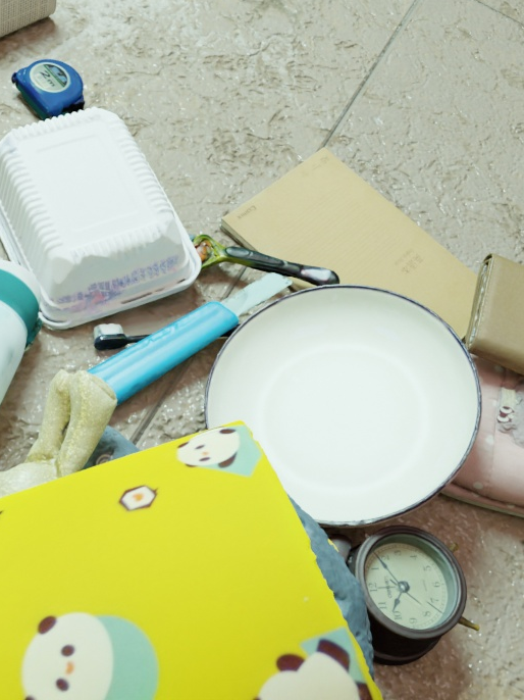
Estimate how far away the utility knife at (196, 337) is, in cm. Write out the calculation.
Opposite edges: (107, 385), (288, 278)
True span across the line of sight ~ 15.5 cm
Apparent span = sqrt((288 - 107)**2 + (385 - 278)**2) = 210 px
Focal length ~ 940 px
Distance from the camera = focal length * true span / apparent span = 940 * 15.5 / 210 = 69.4 cm
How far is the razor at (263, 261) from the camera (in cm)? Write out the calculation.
Opposite edges: (192, 241), (340, 282)
True span across the line of sight ~ 12.3 cm
Apparent span = sqrt((340 - 192)**2 + (282 - 241)**2) = 154 px
Distance from the camera = focal length * true span / apparent span = 940 * 12.3 / 154 = 75.1 cm
